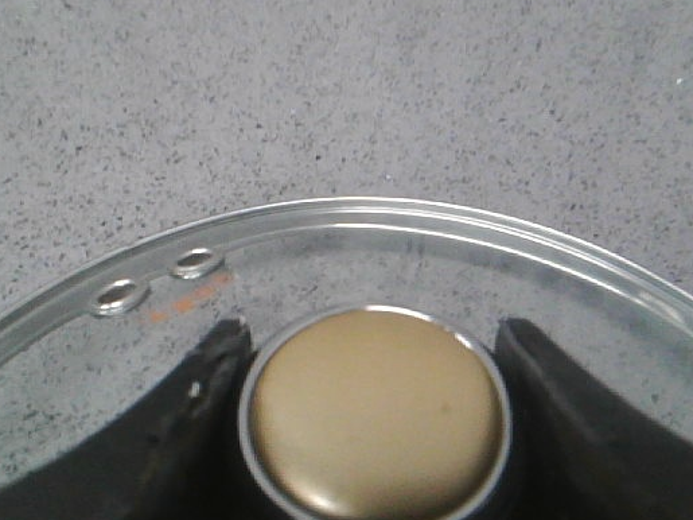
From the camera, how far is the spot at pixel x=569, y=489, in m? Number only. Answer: 0.081
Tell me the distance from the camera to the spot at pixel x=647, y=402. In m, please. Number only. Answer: 0.215
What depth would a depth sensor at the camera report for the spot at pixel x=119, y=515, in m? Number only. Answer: 0.066
